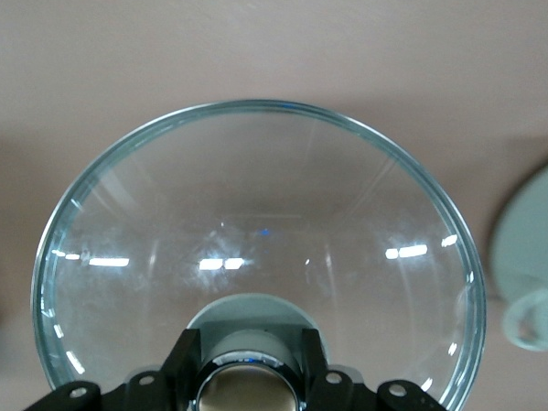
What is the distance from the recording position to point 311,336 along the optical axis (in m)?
0.148

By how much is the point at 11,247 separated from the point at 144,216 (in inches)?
14.67

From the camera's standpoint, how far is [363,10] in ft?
1.127

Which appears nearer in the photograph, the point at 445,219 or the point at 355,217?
the point at 445,219

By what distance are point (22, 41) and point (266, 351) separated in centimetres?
41.9

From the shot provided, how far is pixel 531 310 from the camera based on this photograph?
34.7 cm

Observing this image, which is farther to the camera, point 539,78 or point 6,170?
point 6,170

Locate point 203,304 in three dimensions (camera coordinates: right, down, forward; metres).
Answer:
(-0.047, 0.066, 0.234)

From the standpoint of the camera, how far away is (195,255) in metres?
0.231

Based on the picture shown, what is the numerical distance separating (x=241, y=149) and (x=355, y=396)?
0.164 m

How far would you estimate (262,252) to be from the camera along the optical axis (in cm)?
24.3

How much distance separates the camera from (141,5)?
0.351 meters

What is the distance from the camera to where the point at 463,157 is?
0.393 m

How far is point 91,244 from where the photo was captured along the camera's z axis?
20.3 centimetres

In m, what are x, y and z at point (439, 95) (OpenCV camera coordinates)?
(0.172, -0.114, 0.369)

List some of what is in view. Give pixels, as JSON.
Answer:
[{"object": "glass lid", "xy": [250, 229]}]

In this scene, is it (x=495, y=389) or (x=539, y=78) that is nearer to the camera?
(x=539, y=78)

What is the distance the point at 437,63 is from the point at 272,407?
0.358 meters
